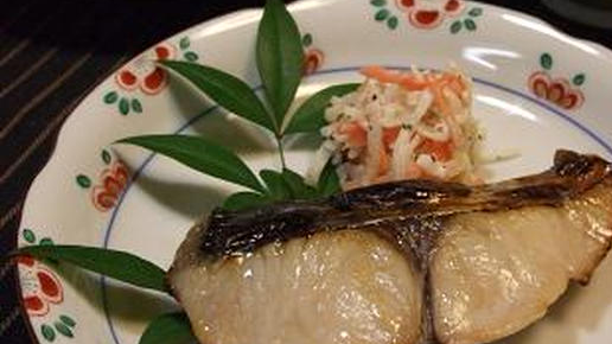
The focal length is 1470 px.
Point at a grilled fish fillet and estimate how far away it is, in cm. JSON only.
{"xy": [393, 269], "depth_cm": 41.0}
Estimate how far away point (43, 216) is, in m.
0.434
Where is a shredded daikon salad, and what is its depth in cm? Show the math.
Position in the image: (405, 128)
Edge pixels: (322, 133), (477, 123)
Span in the image = sqrt((477 - 322)^2 + (133 - 123)^2) = 155 px
Real span ≈ 5.0 cm
Distance = focal length * real span / span in the image = 1470 * 5.0 / 155 = 47.4 cm
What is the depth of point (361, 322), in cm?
40.0
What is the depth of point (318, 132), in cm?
49.2
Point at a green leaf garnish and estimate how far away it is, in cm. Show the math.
Position in the image: (102, 263)
Edge pixels: (16, 249), (165, 278)
Span in the image = sqrt((165 - 16)^2 + (278 - 249)^2) = 152 px
Real span ≈ 4.4 cm
Distance = focal length * real span / span in the image = 1470 * 4.4 / 152 = 42.6 cm
